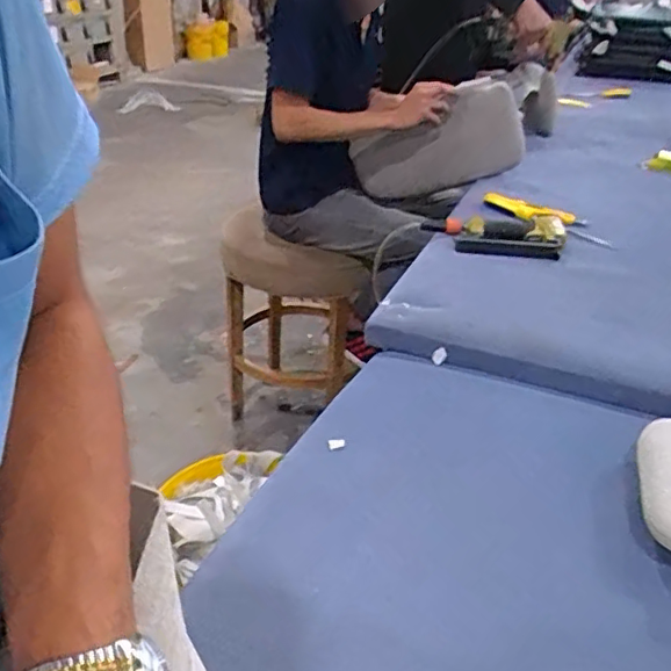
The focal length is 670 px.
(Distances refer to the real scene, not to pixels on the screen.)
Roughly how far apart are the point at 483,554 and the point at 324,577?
0.538 ft

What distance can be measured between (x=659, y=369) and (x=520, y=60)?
4.726 feet

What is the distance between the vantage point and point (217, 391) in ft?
6.977

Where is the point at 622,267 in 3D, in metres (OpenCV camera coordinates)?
(0.467, -0.110, 1.088)

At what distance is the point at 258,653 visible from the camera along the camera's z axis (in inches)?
21.53

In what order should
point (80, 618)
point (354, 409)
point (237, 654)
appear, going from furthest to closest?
point (354, 409) → point (237, 654) → point (80, 618)

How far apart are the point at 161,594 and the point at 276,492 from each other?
371 mm

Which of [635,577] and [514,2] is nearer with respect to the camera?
[635,577]

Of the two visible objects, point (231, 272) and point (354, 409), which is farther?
point (231, 272)

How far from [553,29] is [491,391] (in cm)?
175.4

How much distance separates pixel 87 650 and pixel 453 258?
3.456ft

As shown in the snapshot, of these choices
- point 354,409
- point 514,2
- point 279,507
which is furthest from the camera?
point 514,2

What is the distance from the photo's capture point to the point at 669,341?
0.991m

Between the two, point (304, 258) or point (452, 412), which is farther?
point (304, 258)

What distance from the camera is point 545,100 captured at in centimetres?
207.8

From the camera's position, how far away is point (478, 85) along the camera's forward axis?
1631 millimetres

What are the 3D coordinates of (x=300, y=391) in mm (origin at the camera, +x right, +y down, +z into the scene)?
(-113, 179, 2130)

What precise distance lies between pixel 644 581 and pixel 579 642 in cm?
10.0

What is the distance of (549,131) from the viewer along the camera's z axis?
215.3cm

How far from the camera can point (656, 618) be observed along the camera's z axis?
0.585 metres

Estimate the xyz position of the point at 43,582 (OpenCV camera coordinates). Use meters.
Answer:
(-0.122, 0.103, 0.279)

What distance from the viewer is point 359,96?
1760mm

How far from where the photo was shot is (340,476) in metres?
0.753
